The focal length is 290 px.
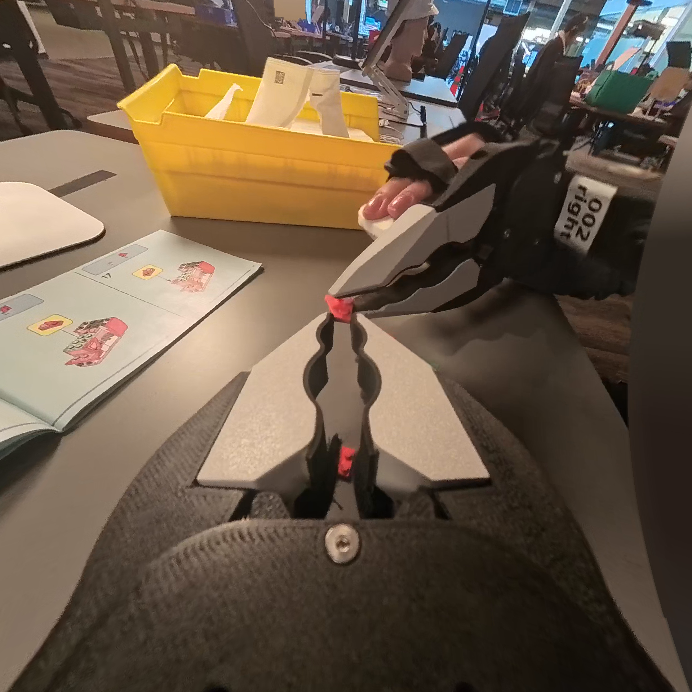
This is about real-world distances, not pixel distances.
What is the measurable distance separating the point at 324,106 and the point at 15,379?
404 mm

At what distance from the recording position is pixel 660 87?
2801 mm

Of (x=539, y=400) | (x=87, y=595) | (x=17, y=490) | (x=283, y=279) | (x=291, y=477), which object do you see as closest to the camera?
(x=87, y=595)

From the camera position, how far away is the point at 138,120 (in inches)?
10.18

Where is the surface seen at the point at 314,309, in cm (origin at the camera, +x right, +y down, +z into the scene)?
(-2.8, -3.3, 26.3)

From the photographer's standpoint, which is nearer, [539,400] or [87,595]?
[87,595]

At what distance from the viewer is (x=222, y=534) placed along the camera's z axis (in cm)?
5.1

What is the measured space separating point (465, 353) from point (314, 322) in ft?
0.582

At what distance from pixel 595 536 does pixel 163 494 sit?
224 millimetres

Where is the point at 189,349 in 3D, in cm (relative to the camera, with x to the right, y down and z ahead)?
(-11.4, 0.3, 21.1)

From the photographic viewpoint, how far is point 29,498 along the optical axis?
13.8cm

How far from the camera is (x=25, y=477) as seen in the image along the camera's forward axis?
143 mm

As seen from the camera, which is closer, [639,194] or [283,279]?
[639,194]

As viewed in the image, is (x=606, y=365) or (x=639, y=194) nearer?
(x=639, y=194)

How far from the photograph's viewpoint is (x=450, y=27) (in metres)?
3.967

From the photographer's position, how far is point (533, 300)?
329mm

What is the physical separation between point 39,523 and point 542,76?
5064 mm

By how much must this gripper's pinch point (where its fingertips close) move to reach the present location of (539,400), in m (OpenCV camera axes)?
(0.153, 0.059, 0.078)

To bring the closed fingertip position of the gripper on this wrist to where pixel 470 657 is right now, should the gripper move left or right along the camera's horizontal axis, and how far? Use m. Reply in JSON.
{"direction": "right", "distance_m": 0.016}

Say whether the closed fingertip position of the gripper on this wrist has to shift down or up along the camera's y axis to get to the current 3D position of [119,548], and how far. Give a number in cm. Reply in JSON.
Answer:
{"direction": "down", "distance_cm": 5.2}

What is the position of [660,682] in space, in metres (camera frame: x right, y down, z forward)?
(0.043, 0.046, 0.040)

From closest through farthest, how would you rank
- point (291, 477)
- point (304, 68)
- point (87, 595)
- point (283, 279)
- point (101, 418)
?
point (87, 595), point (291, 477), point (101, 418), point (283, 279), point (304, 68)

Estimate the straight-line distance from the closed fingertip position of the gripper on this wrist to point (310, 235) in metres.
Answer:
0.239

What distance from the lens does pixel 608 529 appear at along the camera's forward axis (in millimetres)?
170

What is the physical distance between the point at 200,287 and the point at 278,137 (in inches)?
6.44

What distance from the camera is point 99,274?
0.248 meters
